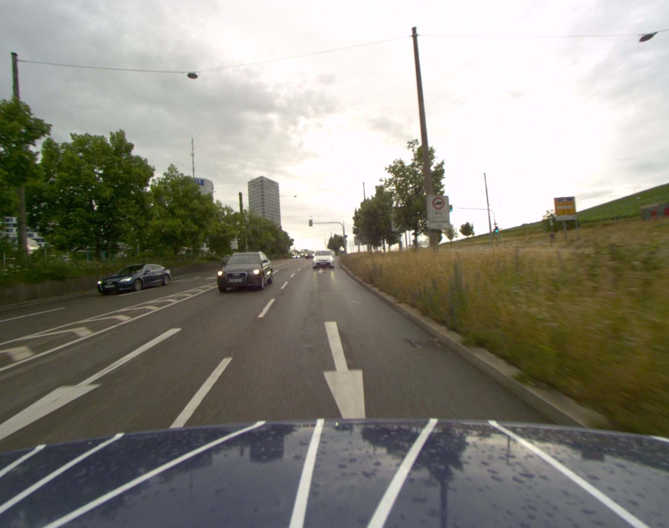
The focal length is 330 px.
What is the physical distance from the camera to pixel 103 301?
45.6 ft

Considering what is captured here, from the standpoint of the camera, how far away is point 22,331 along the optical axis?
328 inches

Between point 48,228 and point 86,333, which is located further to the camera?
point 48,228

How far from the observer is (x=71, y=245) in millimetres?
18892

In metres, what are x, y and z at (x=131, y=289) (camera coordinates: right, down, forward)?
(-9.94, 1.23, 15.93)

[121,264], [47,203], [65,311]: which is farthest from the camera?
[121,264]

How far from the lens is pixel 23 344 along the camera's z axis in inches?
266

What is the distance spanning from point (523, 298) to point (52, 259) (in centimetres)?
1991

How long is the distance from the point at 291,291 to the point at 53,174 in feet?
57.8

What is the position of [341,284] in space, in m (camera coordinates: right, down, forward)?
(0.30, 0.92, 15.54)

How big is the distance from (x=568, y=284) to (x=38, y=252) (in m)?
20.7

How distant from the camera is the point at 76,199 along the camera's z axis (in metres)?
19.2

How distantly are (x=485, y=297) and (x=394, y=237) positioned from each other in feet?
107

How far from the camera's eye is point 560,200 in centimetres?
3447

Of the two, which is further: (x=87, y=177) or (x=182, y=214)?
(x=182, y=214)

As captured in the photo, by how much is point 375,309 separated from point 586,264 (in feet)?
15.2

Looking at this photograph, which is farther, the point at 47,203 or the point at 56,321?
the point at 47,203

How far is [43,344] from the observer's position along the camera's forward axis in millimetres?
6644

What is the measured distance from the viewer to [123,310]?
35.5ft

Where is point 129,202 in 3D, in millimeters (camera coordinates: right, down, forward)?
(-13227, -3935, 20882)

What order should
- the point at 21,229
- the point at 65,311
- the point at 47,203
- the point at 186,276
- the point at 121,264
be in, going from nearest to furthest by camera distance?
the point at 65,311 → the point at 21,229 → the point at 47,203 → the point at 121,264 → the point at 186,276

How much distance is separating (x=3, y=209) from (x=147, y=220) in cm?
1004

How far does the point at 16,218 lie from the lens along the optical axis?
15.7 m
